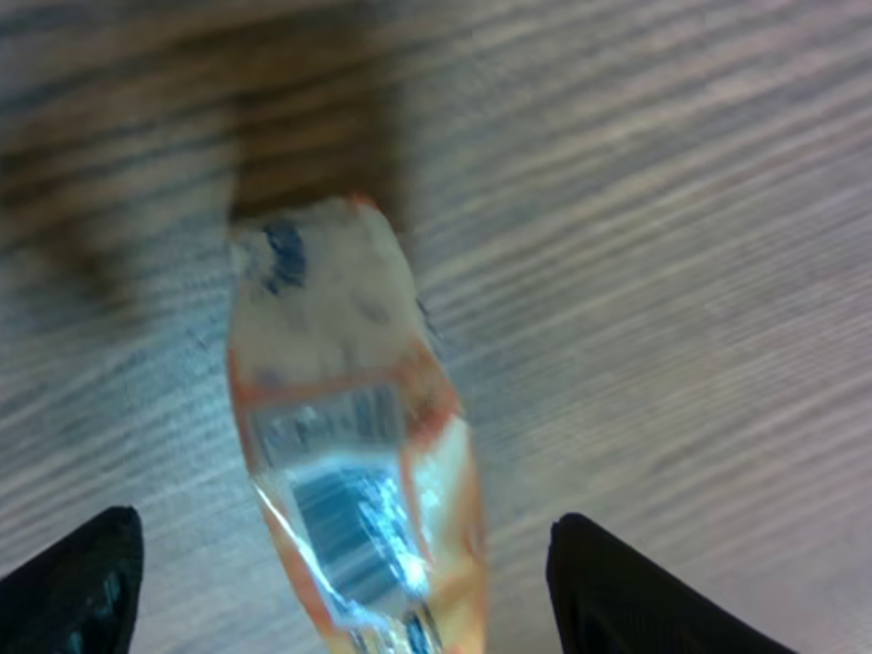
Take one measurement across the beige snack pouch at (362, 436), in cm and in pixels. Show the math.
True size ≈ 3.1 cm
Edge pixels: (248, 468), (460, 410)
Size in the image = √((460 − 248)² + (468 − 410)²) = 220 px
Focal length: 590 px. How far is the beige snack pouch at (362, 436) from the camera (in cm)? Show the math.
Distance from the camera = focal length × true size / size in the image = 590 × 3.1 / 220 = 8.3 cm
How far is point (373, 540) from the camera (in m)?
0.08
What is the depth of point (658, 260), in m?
0.13
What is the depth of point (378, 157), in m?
0.11
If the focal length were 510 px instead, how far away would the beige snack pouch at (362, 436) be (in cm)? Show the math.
Distance from the camera = focal length × true size / size in the image = 510 × 3.1 / 220 = 7.2 cm
